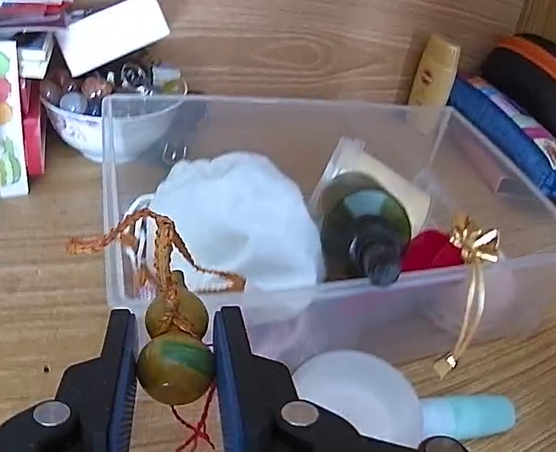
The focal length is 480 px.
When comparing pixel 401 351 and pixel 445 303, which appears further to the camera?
pixel 401 351

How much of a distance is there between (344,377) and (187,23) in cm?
30.4

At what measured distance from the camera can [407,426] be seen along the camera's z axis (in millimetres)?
187

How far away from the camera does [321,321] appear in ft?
0.621

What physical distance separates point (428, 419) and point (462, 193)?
18.8 cm

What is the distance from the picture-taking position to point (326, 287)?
0.174m

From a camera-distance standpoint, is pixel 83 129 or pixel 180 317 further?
pixel 83 129

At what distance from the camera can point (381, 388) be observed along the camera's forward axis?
20.0 centimetres

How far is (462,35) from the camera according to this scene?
482 mm

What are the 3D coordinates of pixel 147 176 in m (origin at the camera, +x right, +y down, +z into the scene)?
(-0.090, -0.034, 0.320)

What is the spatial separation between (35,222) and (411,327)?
226 millimetres

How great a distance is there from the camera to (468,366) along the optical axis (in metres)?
0.257

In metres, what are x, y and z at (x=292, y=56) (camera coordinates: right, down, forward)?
(0.017, -0.156, 0.423)

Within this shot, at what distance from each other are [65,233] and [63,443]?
225 mm

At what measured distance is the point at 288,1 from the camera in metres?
0.387

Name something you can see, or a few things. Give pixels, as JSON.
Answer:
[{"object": "clear bin", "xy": [517, 259]}]

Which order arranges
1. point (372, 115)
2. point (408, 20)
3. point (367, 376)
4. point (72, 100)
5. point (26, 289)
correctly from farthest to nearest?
1. point (408, 20)
2. point (372, 115)
3. point (72, 100)
4. point (26, 289)
5. point (367, 376)

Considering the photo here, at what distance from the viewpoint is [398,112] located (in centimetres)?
33.0
